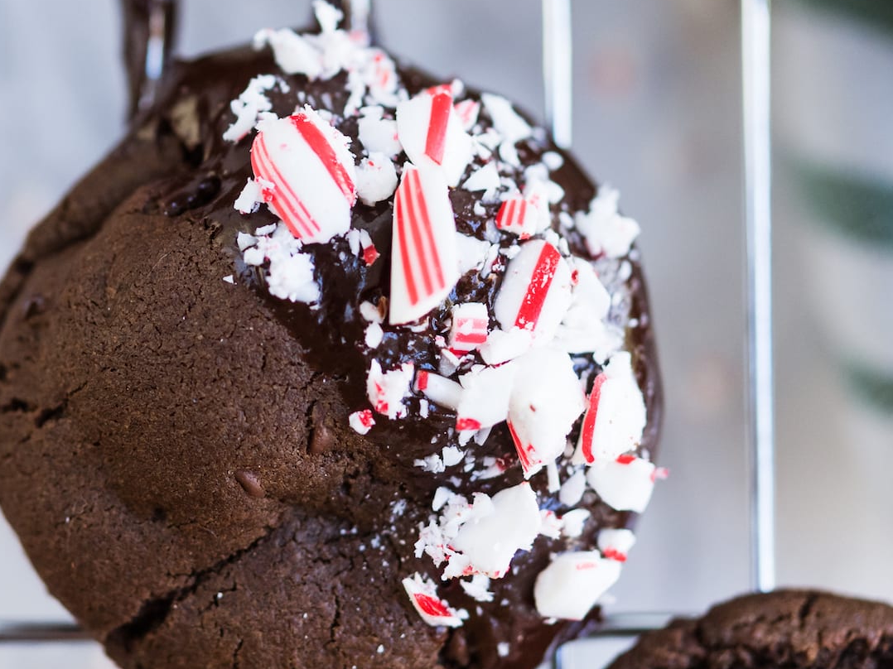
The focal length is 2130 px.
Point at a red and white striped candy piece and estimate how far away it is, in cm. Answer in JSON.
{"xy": [421, 246], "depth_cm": 18.3}
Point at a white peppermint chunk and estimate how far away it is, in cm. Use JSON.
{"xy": [543, 406], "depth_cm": 18.4}
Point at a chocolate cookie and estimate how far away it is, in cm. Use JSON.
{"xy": [325, 392], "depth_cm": 18.6}
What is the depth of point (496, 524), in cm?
18.8
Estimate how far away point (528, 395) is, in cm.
18.4
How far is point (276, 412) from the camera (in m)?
0.186
